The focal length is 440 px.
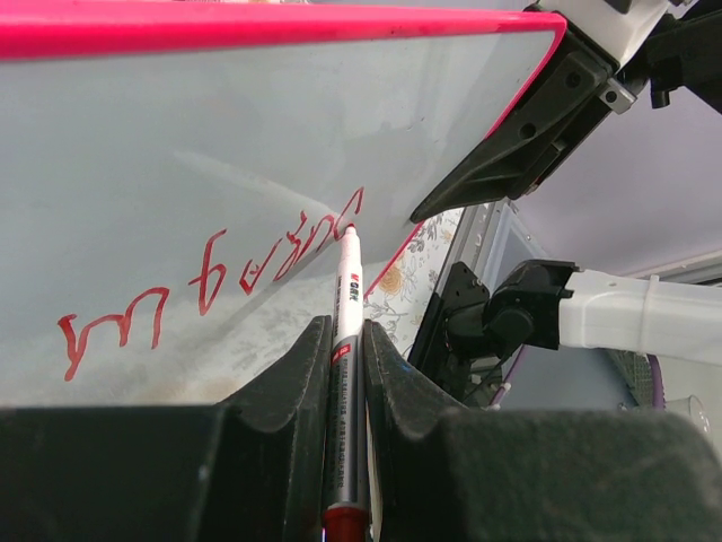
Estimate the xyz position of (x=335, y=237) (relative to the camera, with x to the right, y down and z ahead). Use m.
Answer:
(-0.007, -0.016, 0.194)

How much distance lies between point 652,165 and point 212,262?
2.106ft

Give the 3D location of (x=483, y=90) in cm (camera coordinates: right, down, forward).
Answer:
(5.6, -7.8, 18.7)

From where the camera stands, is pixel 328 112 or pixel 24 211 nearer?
pixel 24 211

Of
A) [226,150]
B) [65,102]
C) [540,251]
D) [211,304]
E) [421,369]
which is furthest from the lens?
[540,251]

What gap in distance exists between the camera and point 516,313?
1.335ft

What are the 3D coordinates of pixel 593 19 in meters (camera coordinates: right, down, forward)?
(0.126, -0.132, 0.227)

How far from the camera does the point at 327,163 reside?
0.133 metres

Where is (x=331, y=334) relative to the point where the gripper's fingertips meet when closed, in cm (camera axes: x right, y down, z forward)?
(-0.5, -0.1, -2.1)

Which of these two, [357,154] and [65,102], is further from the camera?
[357,154]

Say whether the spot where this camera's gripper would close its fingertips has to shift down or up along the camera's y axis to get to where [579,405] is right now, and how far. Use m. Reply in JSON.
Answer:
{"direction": "down", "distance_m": 0.180}

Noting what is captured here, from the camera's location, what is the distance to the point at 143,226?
9.5cm

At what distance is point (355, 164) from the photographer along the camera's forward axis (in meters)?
0.149

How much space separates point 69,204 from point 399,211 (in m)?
0.184

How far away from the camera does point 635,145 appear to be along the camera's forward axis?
0.569m

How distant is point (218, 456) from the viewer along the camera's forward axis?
3.4 cm

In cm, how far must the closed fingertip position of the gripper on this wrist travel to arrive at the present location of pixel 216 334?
6.3

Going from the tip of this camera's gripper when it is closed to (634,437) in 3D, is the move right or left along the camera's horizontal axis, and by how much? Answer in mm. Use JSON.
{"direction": "right", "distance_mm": 22}

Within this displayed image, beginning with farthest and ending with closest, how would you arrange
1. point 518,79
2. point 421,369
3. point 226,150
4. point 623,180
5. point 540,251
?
point 540,251 > point 623,180 > point 421,369 > point 518,79 > point 226,150

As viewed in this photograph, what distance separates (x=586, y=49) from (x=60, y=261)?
259 millimetres

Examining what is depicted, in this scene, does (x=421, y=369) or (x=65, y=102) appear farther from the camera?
(x=421, y=369)

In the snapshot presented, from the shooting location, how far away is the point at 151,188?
0.088 metres

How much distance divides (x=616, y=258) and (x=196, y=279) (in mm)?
738

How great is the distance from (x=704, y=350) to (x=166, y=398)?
0.388 m

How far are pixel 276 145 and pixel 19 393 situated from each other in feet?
0.292

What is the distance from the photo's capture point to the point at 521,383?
0.586 metres

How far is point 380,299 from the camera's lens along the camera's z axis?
0.468 m
